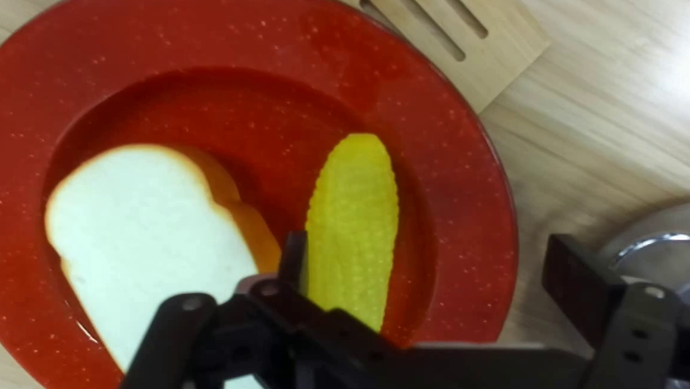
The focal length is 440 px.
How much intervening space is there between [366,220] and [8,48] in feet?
0.50

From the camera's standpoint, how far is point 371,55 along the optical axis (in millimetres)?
164

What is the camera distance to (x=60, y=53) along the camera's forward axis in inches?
6.58

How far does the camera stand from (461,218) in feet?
0.64

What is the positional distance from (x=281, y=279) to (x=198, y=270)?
0.08 meters

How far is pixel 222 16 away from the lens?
0.16 metres

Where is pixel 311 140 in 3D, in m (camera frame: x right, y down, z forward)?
(-0.015, -0.025, 0.197)

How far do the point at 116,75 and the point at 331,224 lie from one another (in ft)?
0.34

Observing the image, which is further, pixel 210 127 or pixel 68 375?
pixel 68 375

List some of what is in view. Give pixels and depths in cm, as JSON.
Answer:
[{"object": "red plate", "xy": [205, 26], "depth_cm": 16.2}, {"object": "banana toy", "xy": [354, 222], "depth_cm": 17.5}, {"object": "bread slice", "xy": [140, 215], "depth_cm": 18.4}]

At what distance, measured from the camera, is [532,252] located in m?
0.22

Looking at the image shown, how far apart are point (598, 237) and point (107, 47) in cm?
23.6

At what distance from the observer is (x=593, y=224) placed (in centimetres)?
21.5

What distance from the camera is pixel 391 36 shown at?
6.26 inches

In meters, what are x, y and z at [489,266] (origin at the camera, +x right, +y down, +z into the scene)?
(0.067, 0.033, 0.200)

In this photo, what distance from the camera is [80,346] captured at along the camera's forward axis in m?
0.23

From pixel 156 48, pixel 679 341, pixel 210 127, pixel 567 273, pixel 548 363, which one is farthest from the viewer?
pixel 210 127

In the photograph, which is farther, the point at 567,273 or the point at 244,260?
the point at 244,260
